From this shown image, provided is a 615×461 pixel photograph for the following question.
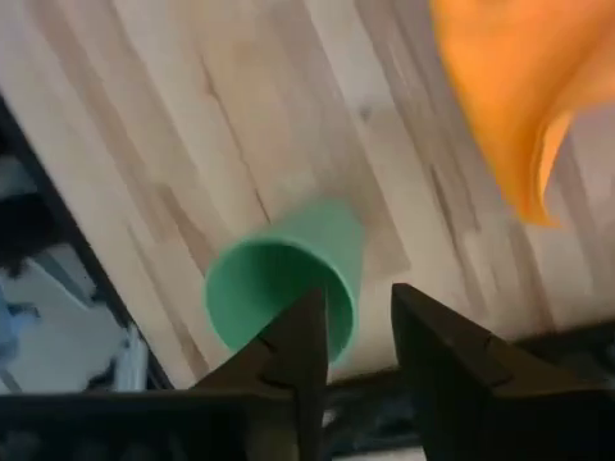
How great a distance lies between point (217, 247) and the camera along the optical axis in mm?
361

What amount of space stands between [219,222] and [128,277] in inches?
4.57

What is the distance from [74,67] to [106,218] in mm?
126

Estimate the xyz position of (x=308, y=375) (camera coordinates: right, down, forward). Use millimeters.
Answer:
(0, 24, 68)

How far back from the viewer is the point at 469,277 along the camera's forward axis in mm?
310

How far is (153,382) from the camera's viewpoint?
1.388 ft

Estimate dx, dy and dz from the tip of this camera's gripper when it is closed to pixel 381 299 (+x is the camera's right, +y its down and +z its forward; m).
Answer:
(0.043, 0.037, 0.227)

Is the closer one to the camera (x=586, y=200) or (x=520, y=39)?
(x=520, y=39)

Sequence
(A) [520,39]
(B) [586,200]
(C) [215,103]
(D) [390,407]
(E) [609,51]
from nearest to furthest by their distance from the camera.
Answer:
(E) [609,51], (A) [520,39], (B) [586,200], (C) [215,103], (D) [390,407]

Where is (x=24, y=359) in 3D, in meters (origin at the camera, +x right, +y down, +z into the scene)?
(-0.813, 0.371, 1.240)

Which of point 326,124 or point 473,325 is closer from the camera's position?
point 473,325

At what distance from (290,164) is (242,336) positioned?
138 millimetres

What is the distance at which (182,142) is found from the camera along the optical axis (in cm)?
33.6

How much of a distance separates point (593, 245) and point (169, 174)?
1.065ft

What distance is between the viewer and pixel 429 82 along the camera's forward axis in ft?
0.895

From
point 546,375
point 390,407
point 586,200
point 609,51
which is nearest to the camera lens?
point 546,375

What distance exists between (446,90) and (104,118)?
0.267 m

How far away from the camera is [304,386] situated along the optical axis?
0.064 m

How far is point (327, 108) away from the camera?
296 millimetres

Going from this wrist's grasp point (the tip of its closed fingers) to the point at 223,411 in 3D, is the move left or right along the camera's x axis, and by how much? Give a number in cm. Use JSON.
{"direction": "left", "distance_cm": 2.4}

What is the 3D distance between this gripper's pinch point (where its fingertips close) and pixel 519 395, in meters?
0.054

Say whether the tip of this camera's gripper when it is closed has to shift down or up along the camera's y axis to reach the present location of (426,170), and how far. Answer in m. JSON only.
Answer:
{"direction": "up", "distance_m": 0.061}

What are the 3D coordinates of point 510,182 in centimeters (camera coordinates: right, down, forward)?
(13.4, -3.2, 26.7)

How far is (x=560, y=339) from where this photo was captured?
0.276m

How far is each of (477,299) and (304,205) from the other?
15.1 centimetres

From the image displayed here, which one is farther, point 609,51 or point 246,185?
point 246,185

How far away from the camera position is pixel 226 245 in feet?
1.172
